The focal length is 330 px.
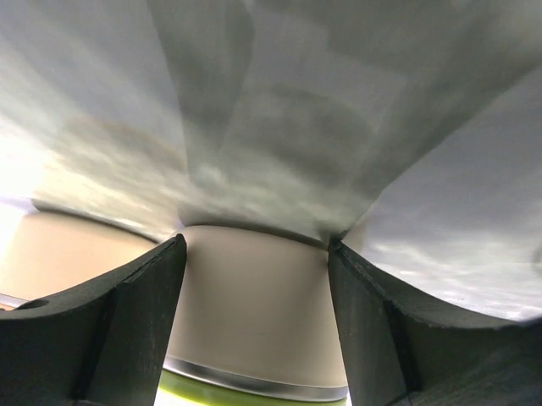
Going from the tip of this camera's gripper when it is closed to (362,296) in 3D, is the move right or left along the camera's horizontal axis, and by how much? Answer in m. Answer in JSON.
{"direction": "right", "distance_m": 0.033}

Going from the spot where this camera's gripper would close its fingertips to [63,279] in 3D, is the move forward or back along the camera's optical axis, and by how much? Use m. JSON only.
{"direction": "forward", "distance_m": 0.064}

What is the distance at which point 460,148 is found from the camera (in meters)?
0.061

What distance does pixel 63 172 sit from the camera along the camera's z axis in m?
0.138

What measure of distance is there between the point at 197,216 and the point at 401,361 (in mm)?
118

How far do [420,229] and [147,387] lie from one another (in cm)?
10.2

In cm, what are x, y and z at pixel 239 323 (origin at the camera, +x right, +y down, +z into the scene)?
(-1.2, 4.6, 12.9)

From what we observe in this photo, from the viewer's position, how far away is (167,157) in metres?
0.097

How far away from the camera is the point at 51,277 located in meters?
0.212

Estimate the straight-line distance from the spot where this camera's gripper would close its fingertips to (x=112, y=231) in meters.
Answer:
0.138

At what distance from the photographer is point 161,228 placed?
0.716ft

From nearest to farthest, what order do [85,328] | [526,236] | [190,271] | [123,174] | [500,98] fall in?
[500,98], [85,328], [526,236], [123,174], [190,271]

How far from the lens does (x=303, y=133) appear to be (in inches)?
2.69

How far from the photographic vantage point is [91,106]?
77 millimetres

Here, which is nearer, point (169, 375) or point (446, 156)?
point (446, 156)

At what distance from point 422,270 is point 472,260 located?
0.126ft

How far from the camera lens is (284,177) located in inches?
3.62

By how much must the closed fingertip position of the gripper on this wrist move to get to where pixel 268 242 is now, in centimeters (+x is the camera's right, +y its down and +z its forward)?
(0.5, -0.2, -0.6)

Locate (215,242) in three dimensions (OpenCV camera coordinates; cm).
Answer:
(-2.4, 1.6, 14.7)

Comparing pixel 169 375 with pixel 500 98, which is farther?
pixel 169 375

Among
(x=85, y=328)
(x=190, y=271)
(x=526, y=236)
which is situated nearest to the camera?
(x=85, y=328)

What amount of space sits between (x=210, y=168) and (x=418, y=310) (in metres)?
0.065

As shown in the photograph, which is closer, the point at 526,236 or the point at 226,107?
the point at 226,107

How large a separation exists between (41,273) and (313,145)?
218 mm

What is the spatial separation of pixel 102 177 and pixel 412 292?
0.119 meters

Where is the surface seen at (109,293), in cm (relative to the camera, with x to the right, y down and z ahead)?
(-4.0, 2.2, 8.1)

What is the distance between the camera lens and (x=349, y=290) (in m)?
0.113
